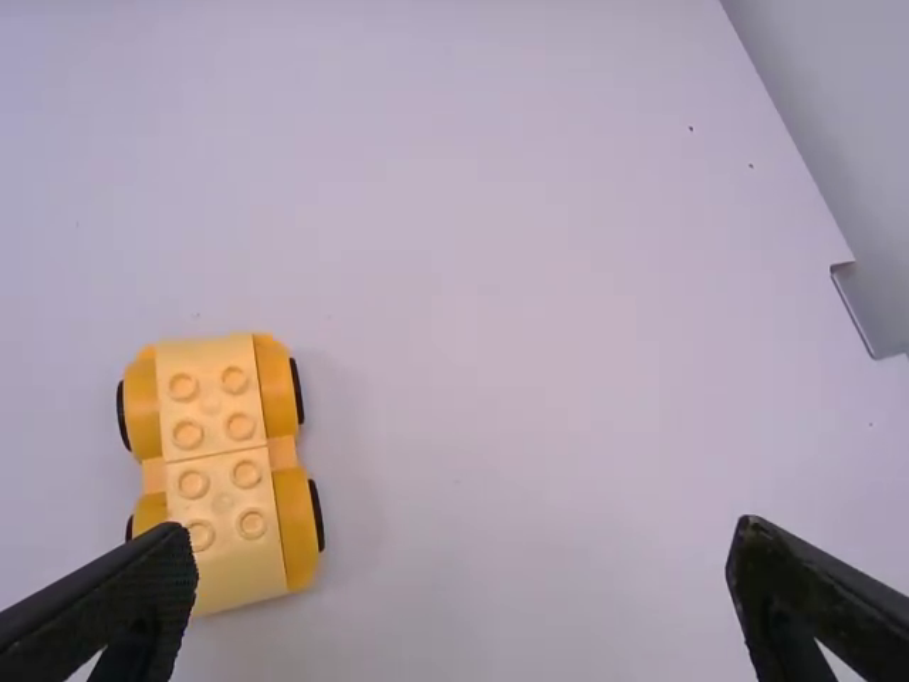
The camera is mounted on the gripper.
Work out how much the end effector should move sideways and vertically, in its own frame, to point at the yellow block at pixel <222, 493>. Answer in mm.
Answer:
75 mm left / 45 mm down
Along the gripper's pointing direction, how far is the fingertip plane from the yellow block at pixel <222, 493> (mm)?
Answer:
66 mm
